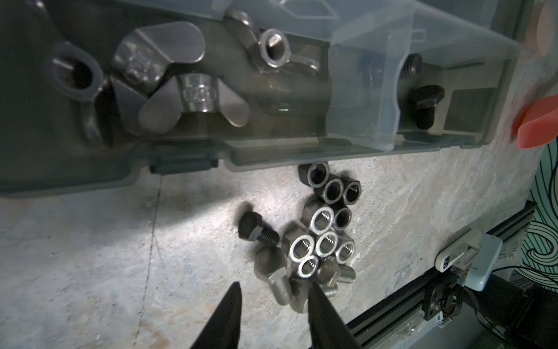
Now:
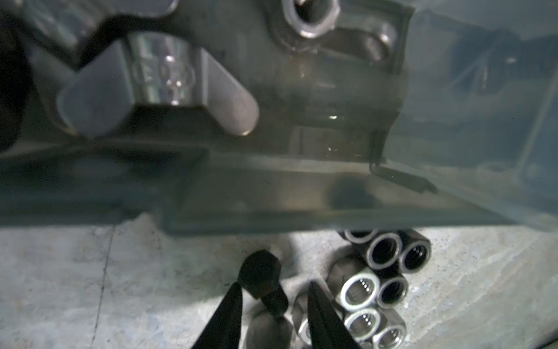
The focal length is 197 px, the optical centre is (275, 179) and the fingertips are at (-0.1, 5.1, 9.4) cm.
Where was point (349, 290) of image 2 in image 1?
[316, 220]
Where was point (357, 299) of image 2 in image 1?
[322, 226]
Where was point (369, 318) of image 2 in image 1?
[331, 238]
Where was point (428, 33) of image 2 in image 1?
[339, 56]
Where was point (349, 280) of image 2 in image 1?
[315, 213]
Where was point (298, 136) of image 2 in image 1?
[273, 124]
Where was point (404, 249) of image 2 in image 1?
[345, 188]
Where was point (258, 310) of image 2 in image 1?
[259, 248]
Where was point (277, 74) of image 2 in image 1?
[257, 87]
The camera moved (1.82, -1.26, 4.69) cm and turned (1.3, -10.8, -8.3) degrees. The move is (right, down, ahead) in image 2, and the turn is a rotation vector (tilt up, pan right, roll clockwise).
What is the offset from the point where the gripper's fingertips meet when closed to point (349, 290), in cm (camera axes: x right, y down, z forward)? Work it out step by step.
Same point in image 1: (316, 220)
Lens distortion: small
Corrected for the turn = (316, 220) rotated by (-1.3, 10.8, 8.3) degrees = (350, 236)
Parallax in y = 236 − 290 = -54 px
Pixels from centre = 236 − 179 = 57 px
Depth = (focal length × move down − pixels from centre × move ahead) ÷ parallax = (197 × (-1.26) − 57 × 4.69) ÷ (-54) = (-248.22 − 267.33) ÷ (-54) = -515.55 ÷ (-54) = 9.5 cm
Right of the camera ≈ 3.6 cm
Down from the camera ≈ 5.0 cm
Offset = (right, down, depth) − fingertips = (3.6, 5.0, 9.5) − (-0.1, 5.1, 9.4) = (3.7, -0.1, 0.1) cm
Is that point where the fingertips would close? maybe
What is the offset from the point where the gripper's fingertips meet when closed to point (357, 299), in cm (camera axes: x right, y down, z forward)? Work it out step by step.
Same point in image 1: (322, 226)
Lens distortion: small
Corrected for the turn = (322, 226) rotated by (-1.3, 10.8, 8.3) degrees = (356, 243)
Parallax in y = 243 − 299 = -56 px
Pixels from centre = 243 − 179 = 64 px
Depth = (focal length × move down − pixels from centre × move ahead) ÷ parallax = (197 × (-1.26) − 64 × 4.69) ÷ (-56) = (-248.22 − 300.16) ÷ (-56) = -548.38 ÷ (-56) = 9.8 cm
Right of the camera ≈ 4.1 cm
Down from the camera ≈ 5.6 cm
Offset = (right, down, depth) − fingertips = (4.1, 5.6, 9.8) − (-0.1, 5.1, 9.4) = (4.2, 0.5, 0.4) cm
Is that point where the fingertips would close? maybe
